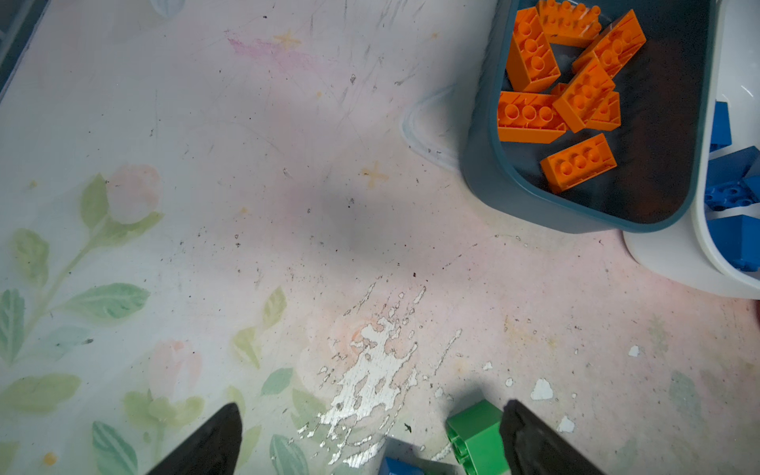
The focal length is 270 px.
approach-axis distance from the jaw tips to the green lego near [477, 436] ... 5.6 centimeters
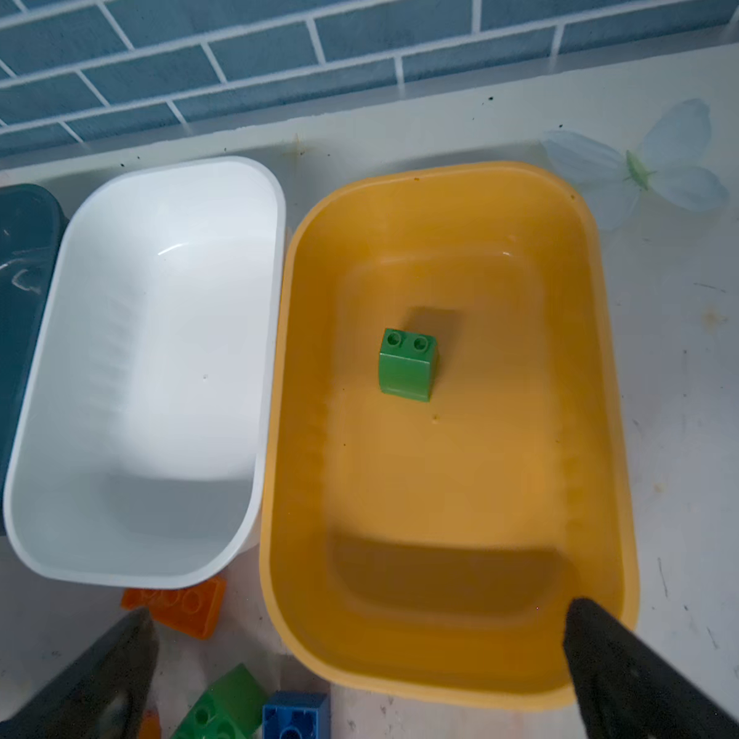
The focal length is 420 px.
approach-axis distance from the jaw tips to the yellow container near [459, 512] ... 12.8 centimeters
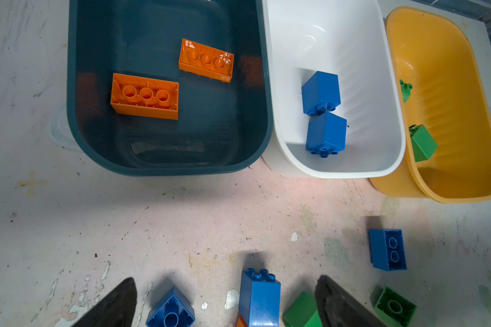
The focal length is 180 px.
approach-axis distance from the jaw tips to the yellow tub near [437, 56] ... 26.9 centimeters
